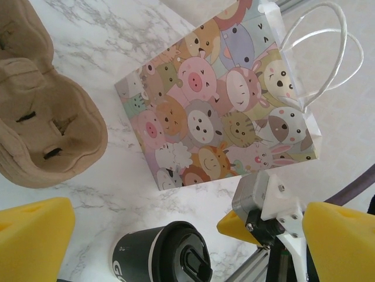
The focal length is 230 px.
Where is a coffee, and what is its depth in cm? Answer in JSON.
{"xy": [164, 253], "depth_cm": 25.0}
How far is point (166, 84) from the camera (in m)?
0.341
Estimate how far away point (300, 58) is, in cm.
69.3
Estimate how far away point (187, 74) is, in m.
0.315
